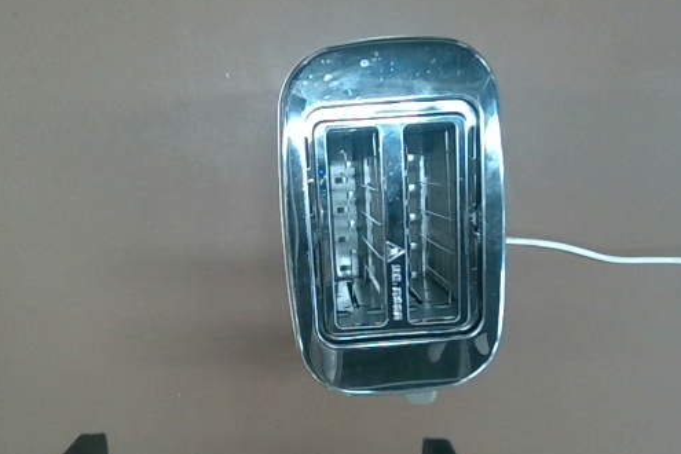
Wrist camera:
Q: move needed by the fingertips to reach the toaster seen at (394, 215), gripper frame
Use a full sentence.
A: To bring the fingertips to the toaster seen at (394, 215), the gripper must move 7.5 centimetres right, 6.4 centimetres up and 21.5 centimetres forward.
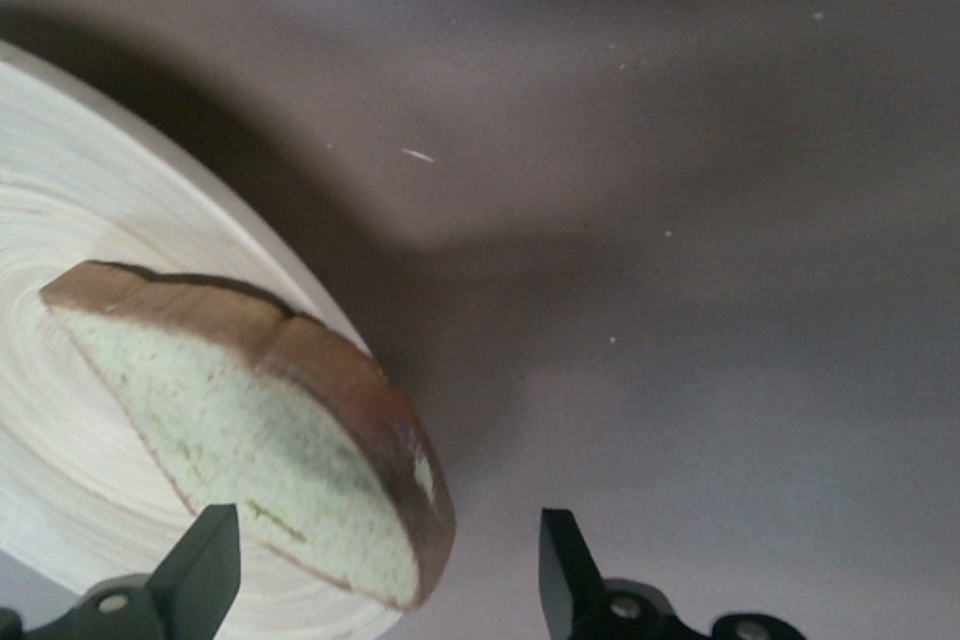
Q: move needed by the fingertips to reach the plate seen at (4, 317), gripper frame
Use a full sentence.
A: To bring the fingertips to the plate seen at (4, 317), the gripper must move 16.9 centimetres left, 4.1 centimetres up and 10.9 centimetres forward.
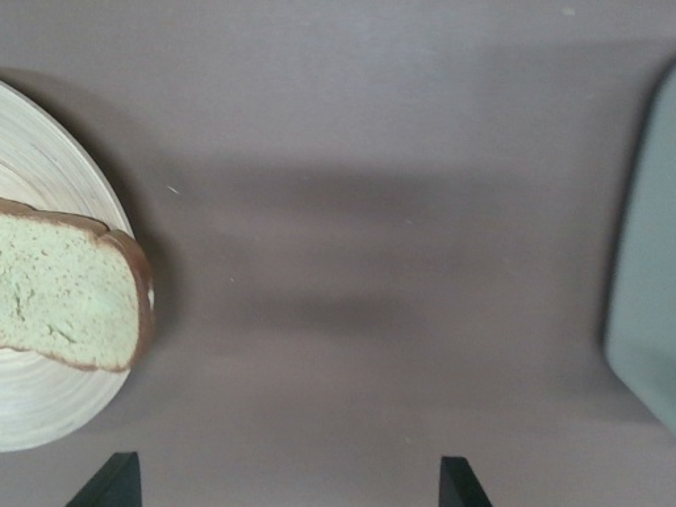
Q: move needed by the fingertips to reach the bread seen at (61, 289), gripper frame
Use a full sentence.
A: To bring the fingertips to the bread seen at (61, 289), the gripper must move 17.8 centimetres left, 3.2 centimetres up and 20.5 centimetres forward.
